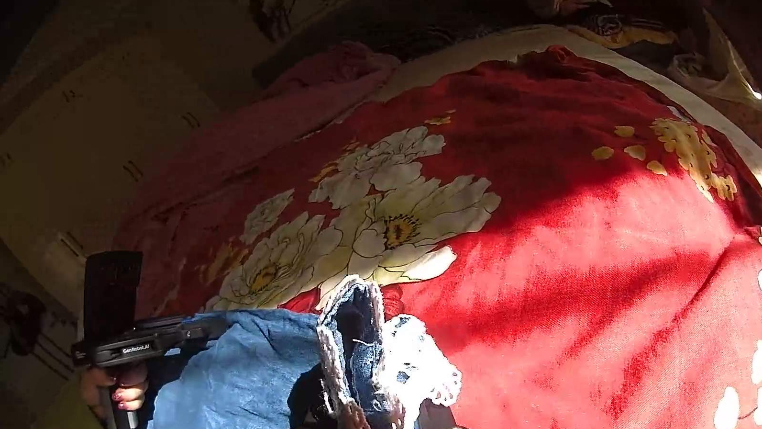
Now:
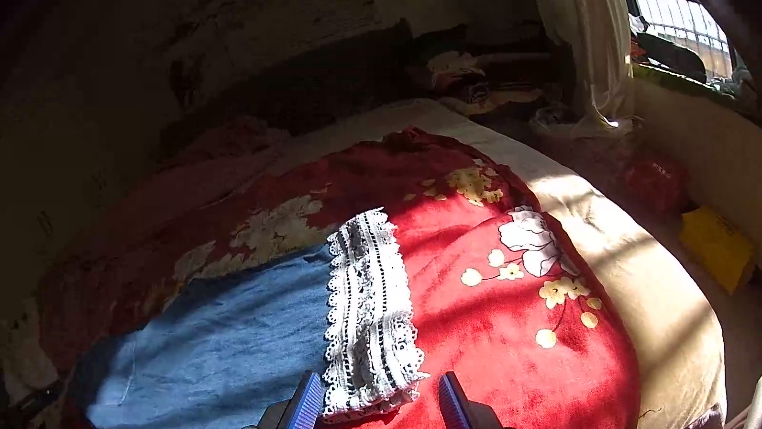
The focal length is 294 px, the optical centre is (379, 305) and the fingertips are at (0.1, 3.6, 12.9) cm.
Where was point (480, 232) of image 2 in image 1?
[739, 281]
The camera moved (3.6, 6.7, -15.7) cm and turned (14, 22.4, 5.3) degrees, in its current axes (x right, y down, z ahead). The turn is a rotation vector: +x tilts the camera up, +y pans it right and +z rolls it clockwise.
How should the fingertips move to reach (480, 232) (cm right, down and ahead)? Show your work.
In image 1: (739, 281)
Lens distortion: too large to triangulate
Depth: about 27.5 cm
Right of the camera: about 10.2 cm
Down from the camera: about -7.2 cm
Offset = (right, down, depth) - fingertips = (10.2, -7.2, 27.5) - (0.1, 3.6, 12.9) = (10.1, -10.8, 14.6) cm
Would the fingertips close on that exact spot? no
